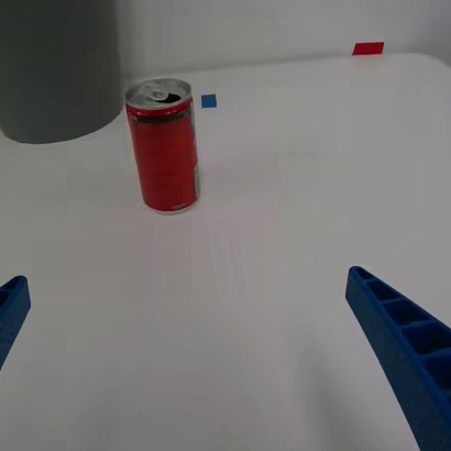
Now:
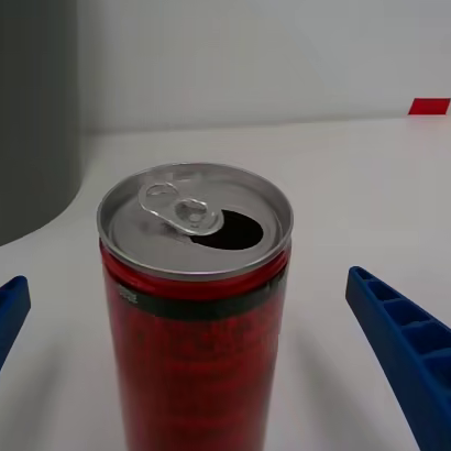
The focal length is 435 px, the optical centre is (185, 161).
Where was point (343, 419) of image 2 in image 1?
[238, 192]
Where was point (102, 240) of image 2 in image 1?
[126, 102]
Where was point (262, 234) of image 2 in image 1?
[179, 99]
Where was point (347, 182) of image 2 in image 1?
[286, 99]
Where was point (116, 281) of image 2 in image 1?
[131, 114]
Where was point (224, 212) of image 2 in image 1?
[169, 94]
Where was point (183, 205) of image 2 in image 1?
[155, 92]
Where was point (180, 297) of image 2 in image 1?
[150, 116]
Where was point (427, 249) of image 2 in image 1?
[315, 132]
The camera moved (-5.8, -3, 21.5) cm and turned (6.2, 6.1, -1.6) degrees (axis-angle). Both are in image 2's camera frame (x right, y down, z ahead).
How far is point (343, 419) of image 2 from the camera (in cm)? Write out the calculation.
In image 1: (238, 192)
Lens distortion: too large to triangulate
Depth by eye: about 16.6 cm
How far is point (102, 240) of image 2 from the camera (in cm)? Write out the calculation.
In image 1: (126, 102)
Lens distortion: small
Corrected for the turn = (126, 102) rotated by (-6.2, -6.1, 1.6) degrees = (80, 146)
Disparity in y = 146 - 240 = -94 px
Pixels from centre = 146 - 161 = -15 px
Depth = (focal length * move down - pixels from centre * move ahead) / disparity = (435 * (-3) - (-15) * 21.5) / (-94) = (-1305 - (-322.5)) / (-94) = -982.5 / (-94) = 10.5 cm
